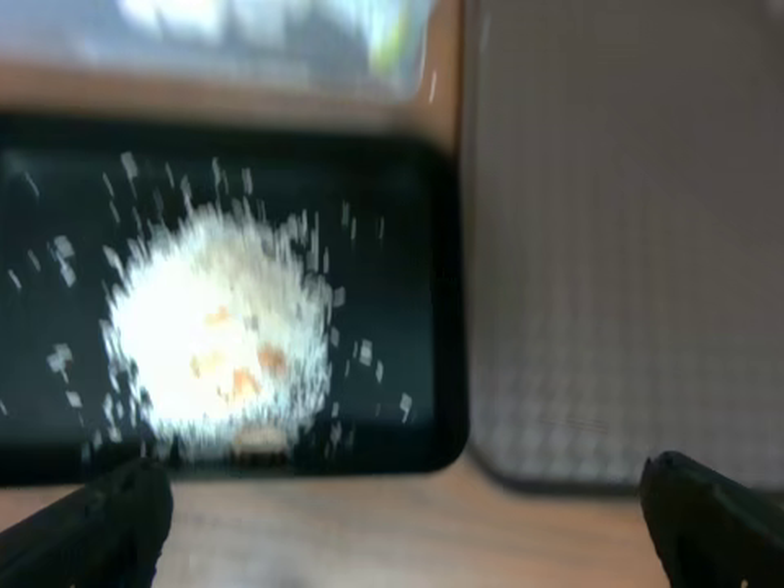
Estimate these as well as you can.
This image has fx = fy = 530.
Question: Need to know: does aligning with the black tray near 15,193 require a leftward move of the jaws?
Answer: Yes.

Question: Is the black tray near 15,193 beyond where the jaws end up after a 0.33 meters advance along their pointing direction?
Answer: No.

